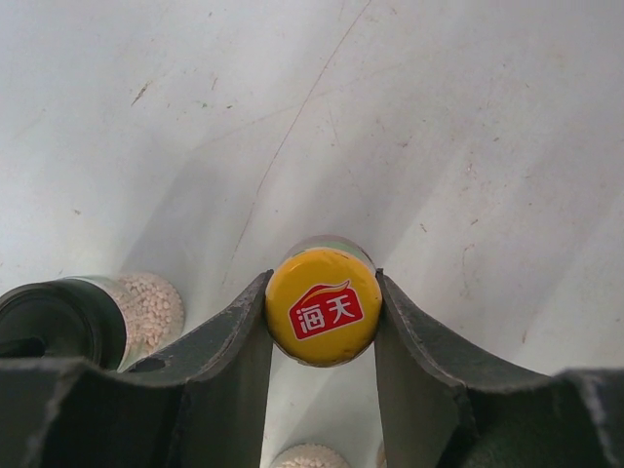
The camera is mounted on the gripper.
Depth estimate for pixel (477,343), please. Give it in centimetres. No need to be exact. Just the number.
29
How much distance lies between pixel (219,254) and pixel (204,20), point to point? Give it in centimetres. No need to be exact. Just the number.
18
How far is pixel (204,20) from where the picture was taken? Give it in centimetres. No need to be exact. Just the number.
32
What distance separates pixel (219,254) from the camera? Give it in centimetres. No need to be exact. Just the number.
31
